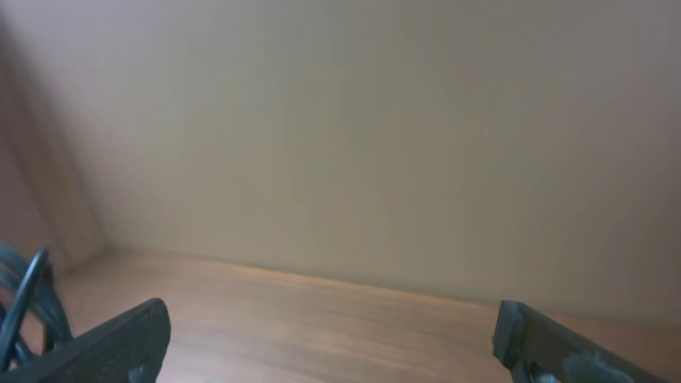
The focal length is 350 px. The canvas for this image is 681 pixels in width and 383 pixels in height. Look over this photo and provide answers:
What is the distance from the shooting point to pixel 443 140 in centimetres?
55.5

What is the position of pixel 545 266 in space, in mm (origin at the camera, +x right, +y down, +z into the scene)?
(350, 127, 575)

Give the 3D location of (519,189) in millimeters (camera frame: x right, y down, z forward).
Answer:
(288, -1, 542)

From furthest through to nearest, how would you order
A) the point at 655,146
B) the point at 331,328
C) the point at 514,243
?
the point at 331,328 > the point at 514,243 > the point at 655,146

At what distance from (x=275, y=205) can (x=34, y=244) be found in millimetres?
643

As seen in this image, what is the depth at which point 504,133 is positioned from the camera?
1.695ft

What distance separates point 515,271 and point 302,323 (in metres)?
0.393

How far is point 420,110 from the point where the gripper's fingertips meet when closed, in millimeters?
500

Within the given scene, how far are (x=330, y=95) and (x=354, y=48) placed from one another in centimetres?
8.7

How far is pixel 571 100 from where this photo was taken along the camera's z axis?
1.536 feet

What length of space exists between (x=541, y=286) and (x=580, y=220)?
0.456 feet

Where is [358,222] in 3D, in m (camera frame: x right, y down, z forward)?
(0.042, 0.063, 0.680)

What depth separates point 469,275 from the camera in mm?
635

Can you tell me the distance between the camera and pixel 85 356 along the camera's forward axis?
6.3 cm

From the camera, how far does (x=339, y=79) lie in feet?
1.890

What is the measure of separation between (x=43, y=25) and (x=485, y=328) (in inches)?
43.95

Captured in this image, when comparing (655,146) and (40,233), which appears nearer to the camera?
(655,146)

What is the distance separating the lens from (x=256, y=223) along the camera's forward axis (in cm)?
78.2

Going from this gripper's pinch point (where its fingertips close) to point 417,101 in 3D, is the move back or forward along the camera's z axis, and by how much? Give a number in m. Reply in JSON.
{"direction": "forward", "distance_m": 0.450}

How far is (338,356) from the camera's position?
1.855 feet

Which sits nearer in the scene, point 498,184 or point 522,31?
point 522,31

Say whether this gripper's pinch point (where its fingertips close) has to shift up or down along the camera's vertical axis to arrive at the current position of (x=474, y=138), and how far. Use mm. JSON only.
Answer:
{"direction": "up", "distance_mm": 116}

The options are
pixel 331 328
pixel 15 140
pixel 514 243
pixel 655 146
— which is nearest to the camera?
pixel 655 146

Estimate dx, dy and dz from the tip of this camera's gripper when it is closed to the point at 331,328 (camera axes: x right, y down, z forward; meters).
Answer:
(-0.010, 0.215, 0.531)

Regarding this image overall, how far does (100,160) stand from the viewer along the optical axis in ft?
2.946

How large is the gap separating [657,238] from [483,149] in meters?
0.275

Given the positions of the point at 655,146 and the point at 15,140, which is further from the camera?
the point at 15,140
